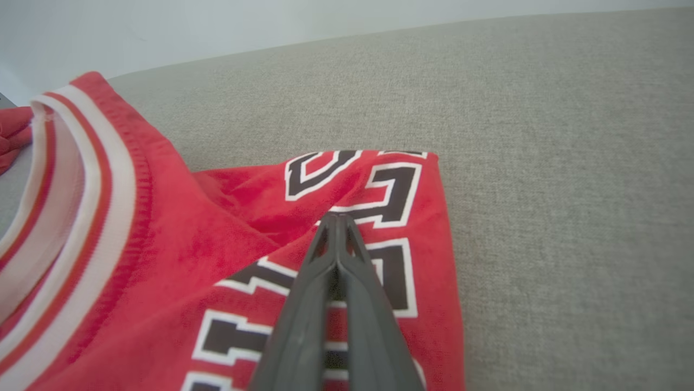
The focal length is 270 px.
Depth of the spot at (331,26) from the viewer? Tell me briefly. Looks like 16.4 in.
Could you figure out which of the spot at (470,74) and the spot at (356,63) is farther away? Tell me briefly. The spot at (356,63) is the farther one.
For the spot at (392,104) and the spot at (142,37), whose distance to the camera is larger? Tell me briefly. The spot at (142,37) is farther.
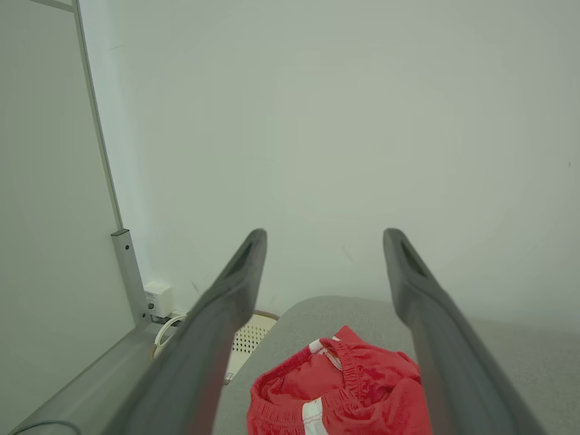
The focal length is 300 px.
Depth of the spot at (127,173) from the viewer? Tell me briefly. Looks like 30.7 in.
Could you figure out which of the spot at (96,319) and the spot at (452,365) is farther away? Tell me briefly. The spot at (96,319) is the farther one.
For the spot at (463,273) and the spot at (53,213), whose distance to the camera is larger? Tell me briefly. The spot at (53,213) is farther.
